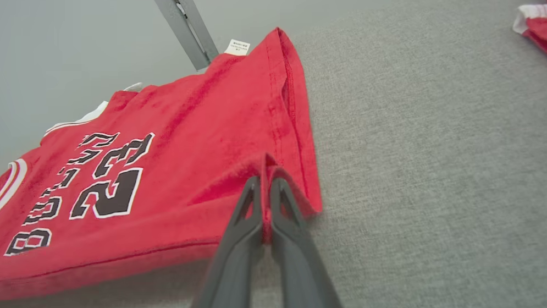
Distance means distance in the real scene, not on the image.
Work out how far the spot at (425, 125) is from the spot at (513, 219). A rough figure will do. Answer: 7 cm
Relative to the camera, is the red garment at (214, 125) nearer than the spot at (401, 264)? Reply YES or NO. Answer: NO
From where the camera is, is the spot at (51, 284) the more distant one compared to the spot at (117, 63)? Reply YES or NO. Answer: NO
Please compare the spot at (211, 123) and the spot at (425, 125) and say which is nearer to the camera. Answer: The spot at (425, 125)
